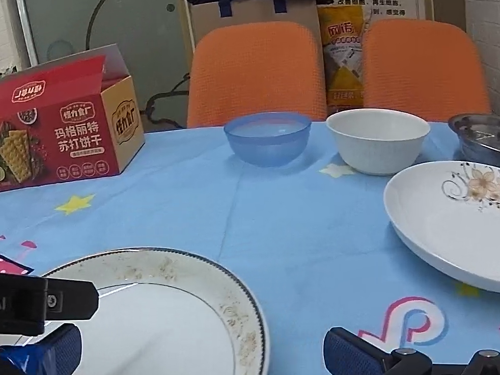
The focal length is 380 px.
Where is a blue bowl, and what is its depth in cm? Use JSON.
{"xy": [264, 139], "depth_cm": 38.1}
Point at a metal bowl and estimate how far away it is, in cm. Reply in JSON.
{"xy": [496, 151], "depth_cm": 29.0}
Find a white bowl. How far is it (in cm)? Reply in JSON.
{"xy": [380, 142], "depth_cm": 32.8}
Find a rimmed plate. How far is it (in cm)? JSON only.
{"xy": [488, 227], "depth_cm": 25.8}
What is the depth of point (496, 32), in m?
0.806
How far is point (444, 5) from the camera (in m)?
1.013
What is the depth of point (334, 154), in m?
0.431
